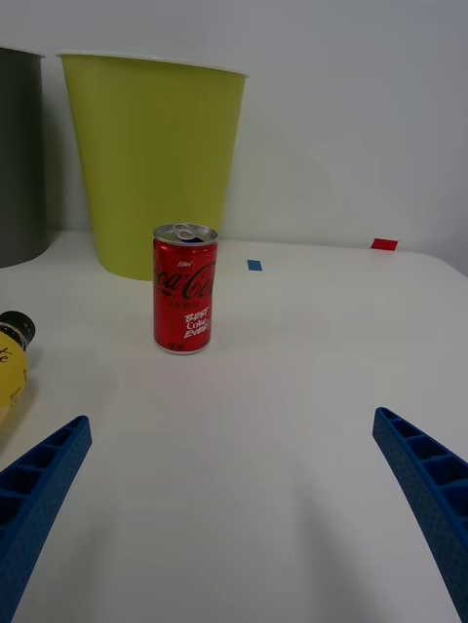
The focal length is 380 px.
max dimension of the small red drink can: 11.1 centimetres
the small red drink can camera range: 30.4 centimetres
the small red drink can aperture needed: 4.9 centimetres
